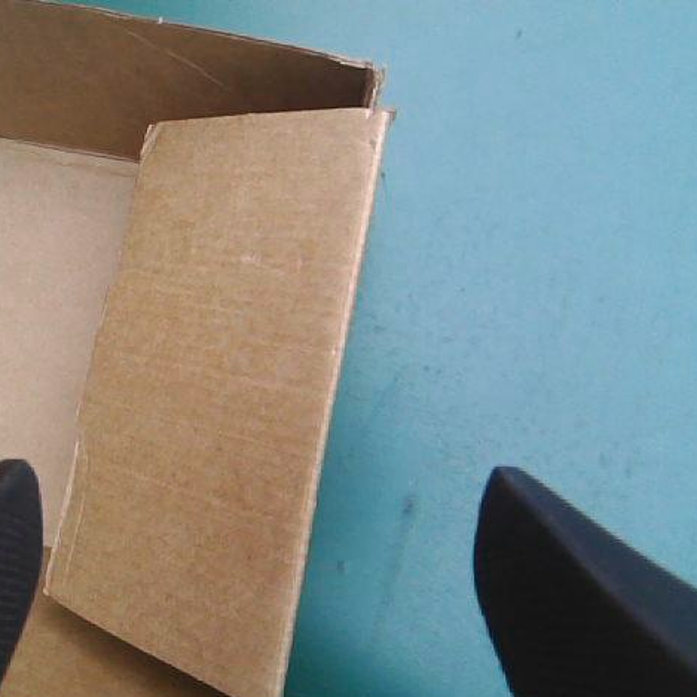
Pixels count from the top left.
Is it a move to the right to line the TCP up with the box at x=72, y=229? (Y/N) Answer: N
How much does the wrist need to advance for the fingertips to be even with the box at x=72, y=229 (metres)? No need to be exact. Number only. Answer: 0.23
